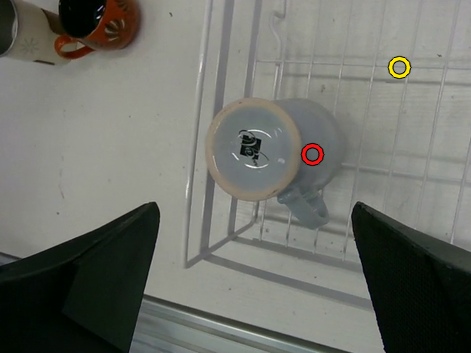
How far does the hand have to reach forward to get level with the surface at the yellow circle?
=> About 6.9 in.
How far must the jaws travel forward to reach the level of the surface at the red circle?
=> About 2.5 in.
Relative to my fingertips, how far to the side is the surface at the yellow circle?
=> Right 5.2 in.
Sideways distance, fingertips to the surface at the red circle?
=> Right 1.5 in.
